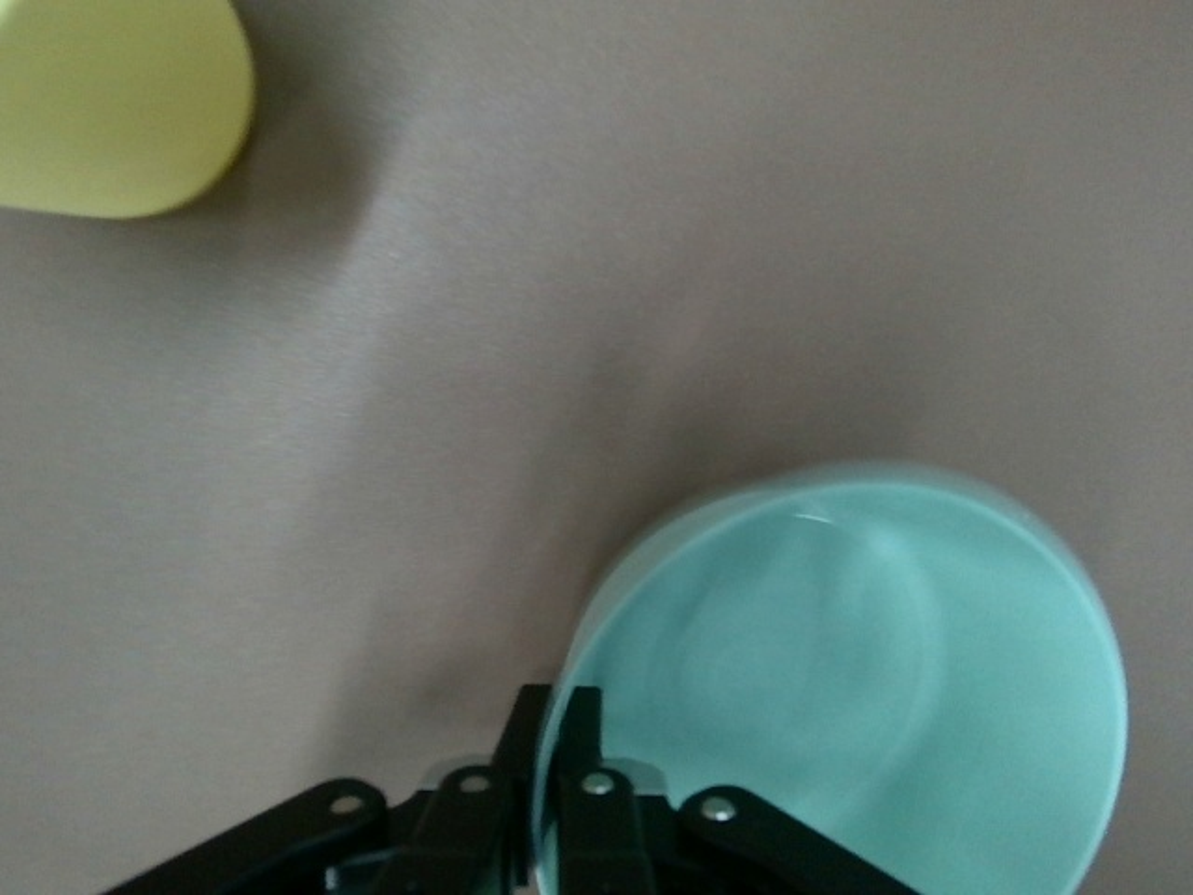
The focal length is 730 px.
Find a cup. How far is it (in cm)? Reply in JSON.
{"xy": [871, 647], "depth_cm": 18.0}
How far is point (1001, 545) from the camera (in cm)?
15.9
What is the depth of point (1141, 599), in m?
0.184
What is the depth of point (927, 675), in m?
0.180
